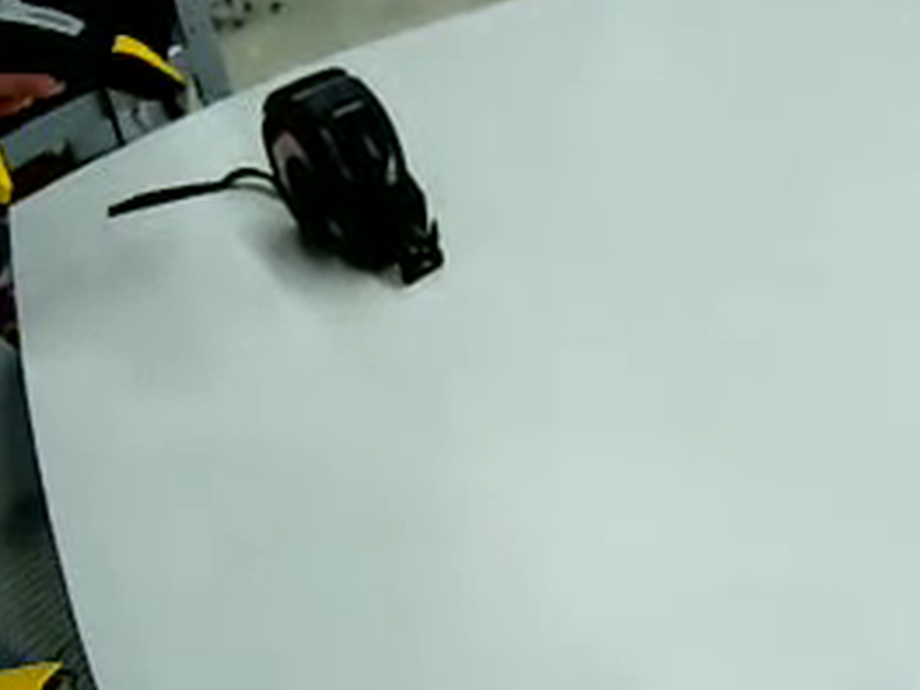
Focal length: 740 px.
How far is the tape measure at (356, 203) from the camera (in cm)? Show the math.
Actual size ≈ 10.3 cm
Edges: (295, 80), (391, 271)
Size in pixels = √((391 - 295)² + (271 - 80)²) = 214 px
Depth = focal length · actual size / size in pixels = 740 · 10.3 / 214 = 35.6 cm
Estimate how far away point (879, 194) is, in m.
0.35
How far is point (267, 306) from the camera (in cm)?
33.6
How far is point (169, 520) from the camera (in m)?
0.24
